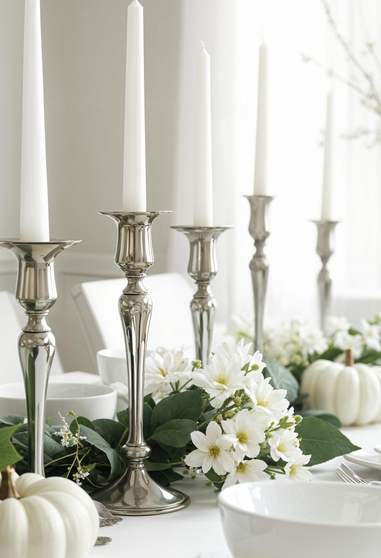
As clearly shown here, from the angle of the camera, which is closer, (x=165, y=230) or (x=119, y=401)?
(x=119, y=401)

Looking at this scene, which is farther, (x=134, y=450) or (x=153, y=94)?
(x=153, y=94)

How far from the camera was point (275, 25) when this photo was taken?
3130 mm

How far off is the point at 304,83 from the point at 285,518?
277 cm

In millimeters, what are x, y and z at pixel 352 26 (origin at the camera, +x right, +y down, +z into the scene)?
(586, -913, 3050)

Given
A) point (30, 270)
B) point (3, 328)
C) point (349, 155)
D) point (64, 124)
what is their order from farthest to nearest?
point (64, 124) > point (349, 155) > point (3, 328) > point (30, 270)

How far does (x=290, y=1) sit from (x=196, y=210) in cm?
236

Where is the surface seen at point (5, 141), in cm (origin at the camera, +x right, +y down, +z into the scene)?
(-73, -54, 329)

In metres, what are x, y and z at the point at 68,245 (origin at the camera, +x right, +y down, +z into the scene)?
(-0.11, -0.03, 0.73)

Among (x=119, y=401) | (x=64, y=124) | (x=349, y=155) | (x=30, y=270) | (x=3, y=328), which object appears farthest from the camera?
(x=64, y=124)

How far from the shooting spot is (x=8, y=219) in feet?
10.9

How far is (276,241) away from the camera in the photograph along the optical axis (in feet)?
10.4

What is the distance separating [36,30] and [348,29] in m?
2.52

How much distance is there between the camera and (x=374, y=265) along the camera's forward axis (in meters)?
3.10

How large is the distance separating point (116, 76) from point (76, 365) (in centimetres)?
123

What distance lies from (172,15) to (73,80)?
21.4 inches

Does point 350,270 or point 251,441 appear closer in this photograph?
point 251,441

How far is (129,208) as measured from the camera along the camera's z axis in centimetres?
82

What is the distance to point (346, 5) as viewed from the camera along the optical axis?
307cm

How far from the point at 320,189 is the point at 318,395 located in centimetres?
193

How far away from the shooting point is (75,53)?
142 inches

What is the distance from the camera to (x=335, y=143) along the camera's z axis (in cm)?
309

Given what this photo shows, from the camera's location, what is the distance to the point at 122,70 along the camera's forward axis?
343 centimetres
